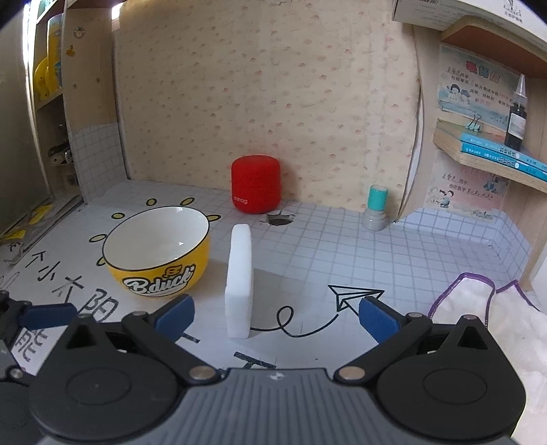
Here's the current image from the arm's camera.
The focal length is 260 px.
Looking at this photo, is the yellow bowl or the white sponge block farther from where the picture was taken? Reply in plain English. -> The yellow bowl is farther.
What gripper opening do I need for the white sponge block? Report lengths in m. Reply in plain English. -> Around 0.021 metres, I'd say.
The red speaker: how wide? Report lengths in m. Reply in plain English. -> That'd be about 0.077 metres.
